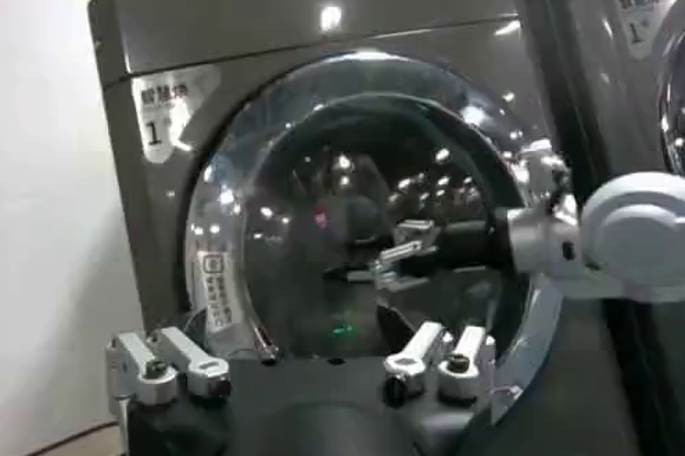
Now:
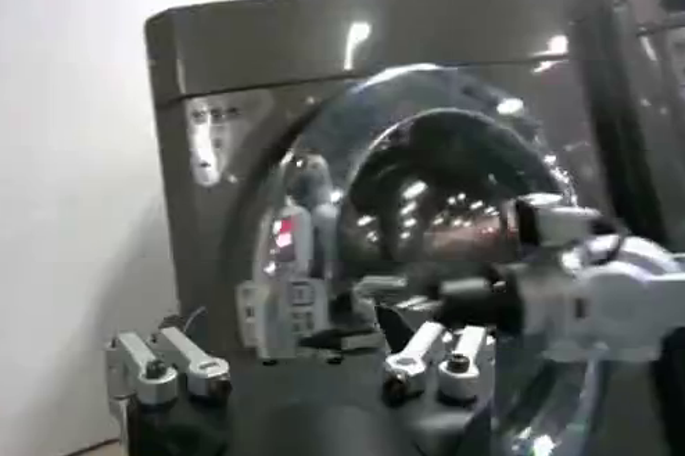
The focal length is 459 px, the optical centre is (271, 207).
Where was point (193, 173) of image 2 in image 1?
[144, 155]
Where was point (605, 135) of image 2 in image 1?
[558, 94]
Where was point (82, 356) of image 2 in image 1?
[65, 349]
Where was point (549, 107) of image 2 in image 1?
[498, 69]
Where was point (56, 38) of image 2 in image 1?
[17, 30]
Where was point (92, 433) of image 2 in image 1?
[80, 424]
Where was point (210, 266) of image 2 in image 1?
[165, 245]
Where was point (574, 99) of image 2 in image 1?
[525, 59]
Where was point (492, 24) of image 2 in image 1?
out of view
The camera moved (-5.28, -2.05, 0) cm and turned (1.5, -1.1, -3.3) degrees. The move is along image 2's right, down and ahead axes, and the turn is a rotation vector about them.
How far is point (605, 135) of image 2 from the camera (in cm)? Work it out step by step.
Same point in image 1: (558, 94)
Lens distortion: small
With the camera's turn undone = (558, 94) rotated by (-1.5, 1.1, 3.3) degrees = (574, 122)
Disparity in x = 574 - 605 = -31 px
Pixels from centre = 574 - 271 = 303 px
Depth = (focal length · move right - pixels from centre · move ahead) / disparity = (459 · (-5.28) - 303 · 0) / (-31) = (-2423.52 - 0) / (-31) = -2423.52 / (-31) = 78.2 cm
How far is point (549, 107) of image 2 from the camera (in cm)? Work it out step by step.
Same point in image 1: (498, 69)
Lens distortion: small
With the camera's turn undone = (498, 69) rotated by (-1.5, 1.1, 3.3) degrees = (515, 94)
Disparity in x = 515 - 549 = -34 px
Pixels from centre = 515 - 271 = 244 px
Depth = (focal length · move right - pixels from centre · move ahead) / disparity = (459 · (-5.28) - 244 · 0) / (-34) = (-2423.52 - 0) / (-34) = -2423.52 / (-34) = 71.3 cm
